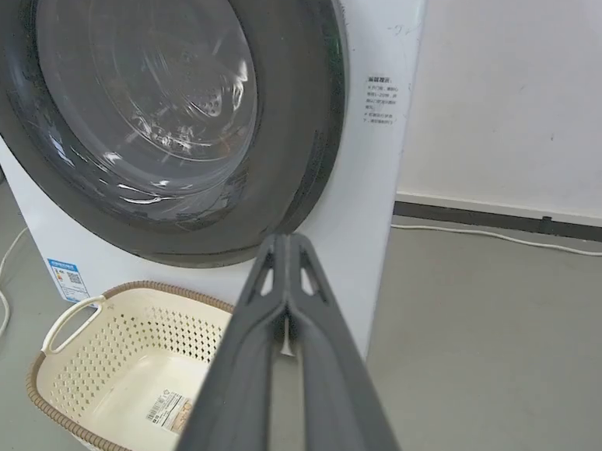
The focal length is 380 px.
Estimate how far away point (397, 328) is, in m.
0.741
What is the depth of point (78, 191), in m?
0.539
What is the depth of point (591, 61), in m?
0.746
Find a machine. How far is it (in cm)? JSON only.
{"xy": [190, 71], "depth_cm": 46.1}
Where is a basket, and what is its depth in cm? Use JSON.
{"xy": [114, 382], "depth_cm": 64.2}
